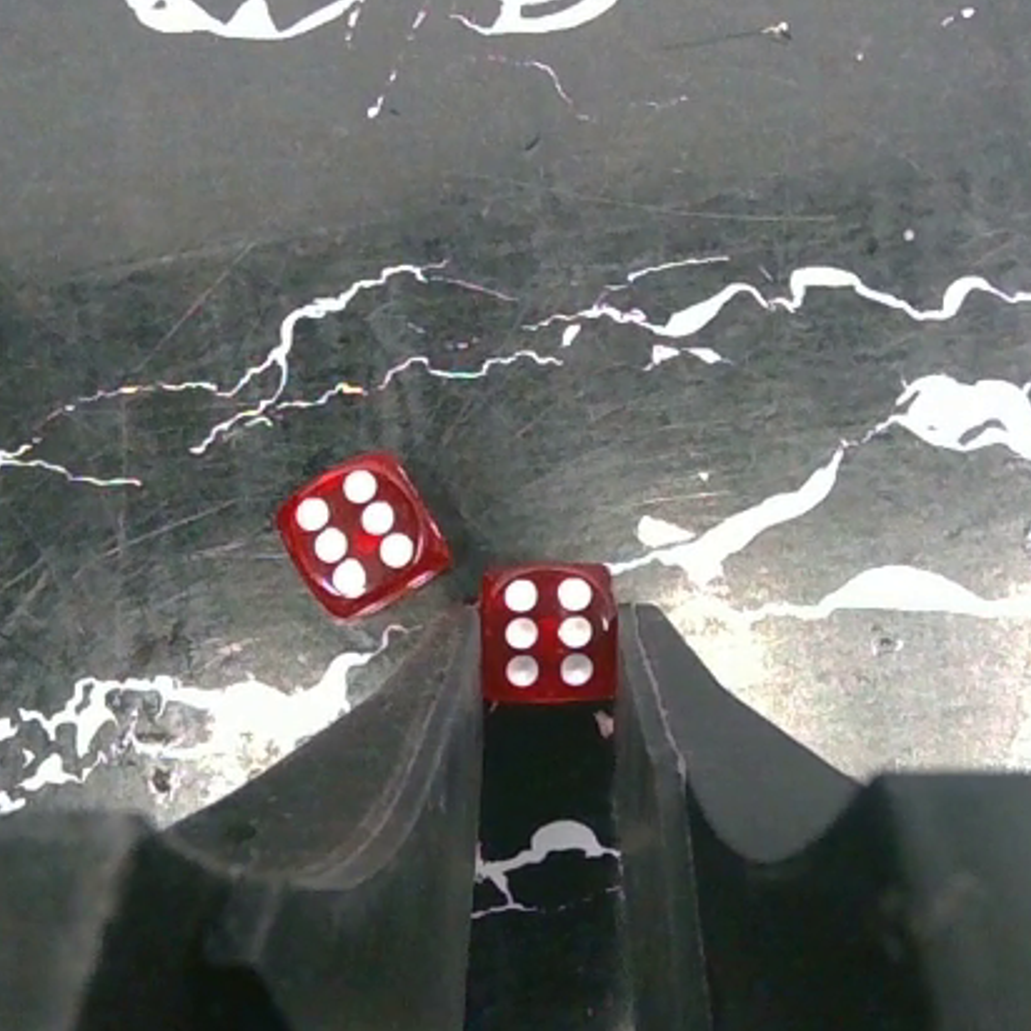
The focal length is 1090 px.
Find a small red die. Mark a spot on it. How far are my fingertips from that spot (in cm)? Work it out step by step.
Where the fingertips would meet: pixel (551, 626), depth ≈ 14.9 cm
Small red die: pixel (354, 524), depth ≈ 13.8 cm
Forward = object depth - fingertip depth = 13.8 - 14.9 = -1.1 cm
Right of the fingertips ≈ -2.5 cm
Down from the fingertips ≈ -1.4 cm
Distance = sqrt(forward^2 + right^2 + down^2) = sqrt((-1.1)^2 + (-2.5)^2 + (-1.4)^2) = 3.1 cm
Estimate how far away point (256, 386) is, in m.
0.157
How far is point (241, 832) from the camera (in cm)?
7.3
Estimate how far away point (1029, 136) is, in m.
0.168
